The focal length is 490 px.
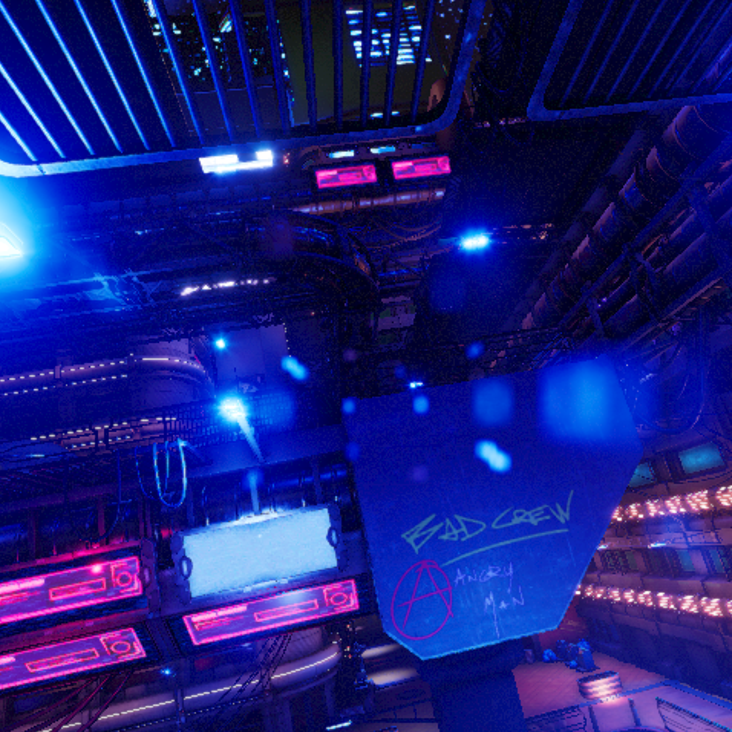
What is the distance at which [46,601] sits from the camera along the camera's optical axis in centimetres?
1027

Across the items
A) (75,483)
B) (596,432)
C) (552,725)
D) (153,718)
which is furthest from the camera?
(153,718)

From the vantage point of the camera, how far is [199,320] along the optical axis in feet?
91.7

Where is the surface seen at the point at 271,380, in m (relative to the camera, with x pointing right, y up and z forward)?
(-8.79, -1.58, 46.54)

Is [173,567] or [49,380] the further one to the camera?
[49,380]

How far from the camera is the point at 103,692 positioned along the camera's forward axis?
1070 inches

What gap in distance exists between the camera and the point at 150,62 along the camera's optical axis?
64.8 m

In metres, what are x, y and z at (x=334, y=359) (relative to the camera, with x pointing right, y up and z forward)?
(-1.95, 0.30, 31.62)

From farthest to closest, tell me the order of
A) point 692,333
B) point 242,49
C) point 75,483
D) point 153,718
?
point 153,718, point 692,333, point 75,483, point 242,49

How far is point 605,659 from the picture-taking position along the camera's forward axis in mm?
30717

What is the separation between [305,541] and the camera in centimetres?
1089

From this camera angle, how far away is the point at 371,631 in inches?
2449

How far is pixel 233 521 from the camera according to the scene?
1081 cm

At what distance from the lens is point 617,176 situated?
1442 centimetres

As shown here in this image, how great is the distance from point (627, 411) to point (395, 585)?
7.41 m

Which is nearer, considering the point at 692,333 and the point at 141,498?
the point at 141,498

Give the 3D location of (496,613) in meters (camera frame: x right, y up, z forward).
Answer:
(2.97, -5.60, 10.53)

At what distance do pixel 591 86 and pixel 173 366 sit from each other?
37.8 meters

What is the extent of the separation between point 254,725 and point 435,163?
5043cm

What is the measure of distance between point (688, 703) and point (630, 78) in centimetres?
2652

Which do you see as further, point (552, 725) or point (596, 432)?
point (552, 725)

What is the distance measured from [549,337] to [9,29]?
5913 centimetres

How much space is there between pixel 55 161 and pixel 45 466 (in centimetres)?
814
